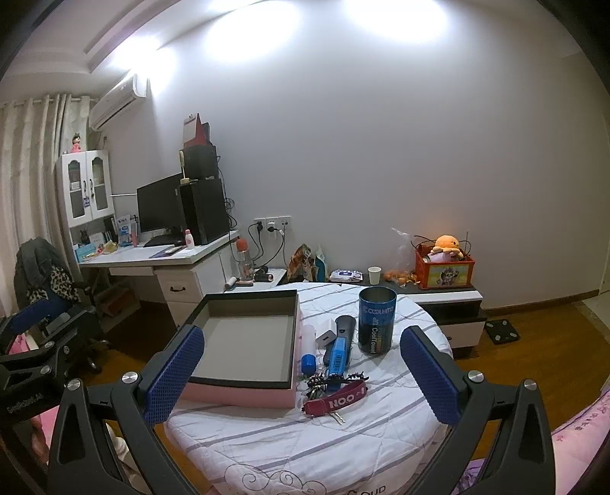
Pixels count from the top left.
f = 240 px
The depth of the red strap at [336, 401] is 26.8 centimetres.
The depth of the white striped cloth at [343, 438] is 22.2 centimetres.
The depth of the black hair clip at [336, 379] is 30.6 centimetres.
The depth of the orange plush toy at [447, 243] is 107.2 centimetres.
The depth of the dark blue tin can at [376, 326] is 34.8 centimetres.
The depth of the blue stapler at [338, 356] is 34.9 centimetres.
